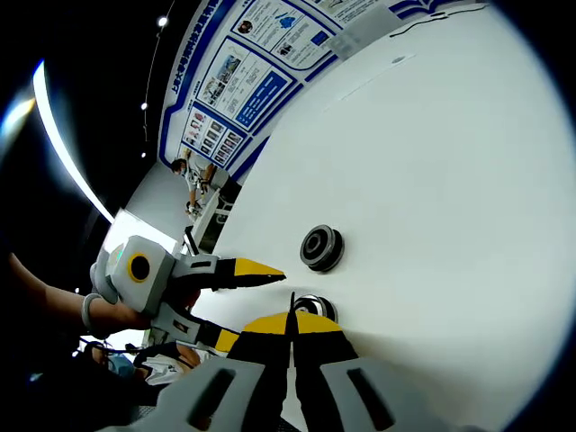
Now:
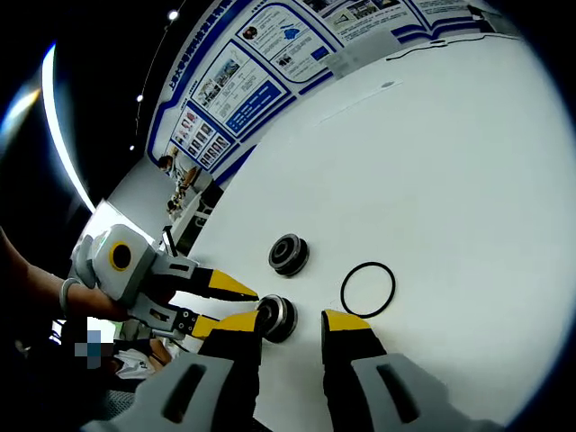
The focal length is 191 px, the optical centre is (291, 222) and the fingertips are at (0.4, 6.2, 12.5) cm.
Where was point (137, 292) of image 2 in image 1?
[159, 302]
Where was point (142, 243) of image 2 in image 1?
[160, 252]
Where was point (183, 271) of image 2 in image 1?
[205, 267]
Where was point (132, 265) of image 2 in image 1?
[152, 275]
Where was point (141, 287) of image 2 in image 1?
[164, 297]
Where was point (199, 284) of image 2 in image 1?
[224, 276]
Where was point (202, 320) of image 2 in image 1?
[225, 334]
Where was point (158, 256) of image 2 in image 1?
[177, 261]
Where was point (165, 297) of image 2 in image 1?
[188, 301]
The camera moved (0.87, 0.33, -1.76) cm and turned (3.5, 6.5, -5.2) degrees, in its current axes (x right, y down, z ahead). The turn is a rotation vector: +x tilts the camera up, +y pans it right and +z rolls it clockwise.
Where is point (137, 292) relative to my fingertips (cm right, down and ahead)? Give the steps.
In image 1: (159, 302)
Lens distortion: too large to triangulate
Depth ≈ 14.0 cm
Right of the camera ≈ -16.1 cm
Down from the camera ≈ 7.4 cm
From the fingertips = (right, down, depth) - fingertips = (-16.1, 7.4, 14.0) - (0.4, 6.2, 12.5) = (-16.5, 1.2, 1.5) cm
If I closed now, would that point be between the fingertips? no
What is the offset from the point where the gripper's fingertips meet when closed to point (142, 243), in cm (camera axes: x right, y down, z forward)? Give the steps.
In image 1: (160, 252)
Lens distortion: too large to triangulate
Depth ≈ 15.3 cm
Right of the camera ≈ -15.5 cm
Down from the camera ≈ 2.2 cm
From the fingertips = (right, down, depth) - fingertips = (-15.5, 2.2, 15.3) - (0.4, 6.2, 12.5) = (-15.9, -4.0, 2.8) cm
If I closed now, would that point be between the fingertips? no
